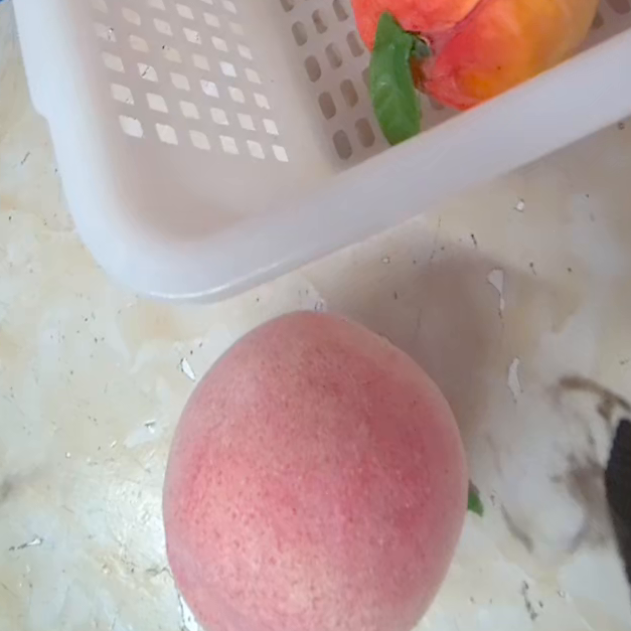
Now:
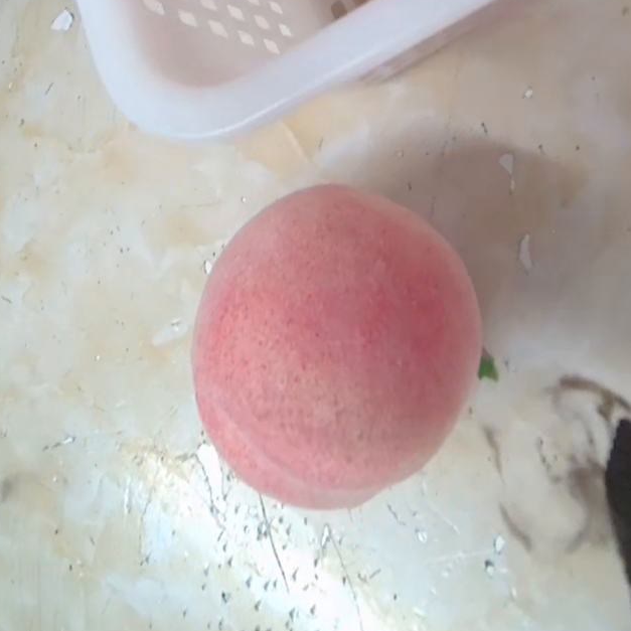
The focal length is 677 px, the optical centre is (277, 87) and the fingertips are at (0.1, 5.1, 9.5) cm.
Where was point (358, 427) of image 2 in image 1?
[336, 613]
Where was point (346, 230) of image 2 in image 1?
[328, 385]
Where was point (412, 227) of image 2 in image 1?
[397, 374]
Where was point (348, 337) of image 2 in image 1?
[327, 515]
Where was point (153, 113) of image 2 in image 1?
[123, 262]
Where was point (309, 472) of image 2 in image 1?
out of view
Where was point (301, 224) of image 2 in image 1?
[280, 375]
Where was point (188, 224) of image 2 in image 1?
[166, 317]
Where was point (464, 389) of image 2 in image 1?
[450, 553]
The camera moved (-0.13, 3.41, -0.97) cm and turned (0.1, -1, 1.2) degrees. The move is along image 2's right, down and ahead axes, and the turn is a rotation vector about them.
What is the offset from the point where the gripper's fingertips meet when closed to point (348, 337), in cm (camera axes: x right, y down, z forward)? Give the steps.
In image 1: (327, 515)
Lens distortion: small
Corrected for the turn = (327, 515) rotated by (-0.1, 1, -1.2) degrees = (348, 516)
Disparity in y = 516 - 337 = 179 px
Pixels from centre = 516 - 87 = 429 px
Depth = (focal length * move down - pixels from centre * move ahead) / disparity = (677 * 3.41 - 429 * (-0.97)) / 179 = (2308.57 - (-416.13)) / 179 = 2724.7 / 179 = 15.2 cm
Right of the camera ~ 1.6 cm
Down from the camera ~ 5.3 cm
From the fingertips = (right, down, depth) - fingertips = (1.6, 5.3, 15.2) - (0.1, 5.1, 9.5) = (1.5, 0.2, 5.7) cm
Is that point where the fingertips would close? no
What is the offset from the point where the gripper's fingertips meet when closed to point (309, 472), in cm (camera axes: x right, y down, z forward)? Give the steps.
In image 1: out of view, so can't triangulate
Depth ~ 16.7 cm
Right of the camera ~ 0.8 cm
Down from the camera ~ 8.9 cm
From the fingertips = (right, down, depth) - fingertips = (0.8, 8.9, 16.7) - (0.1, 5.1, 9.5) = (0.7, 3.8, 7.2) cm
Is that point where the fingertips would close? no
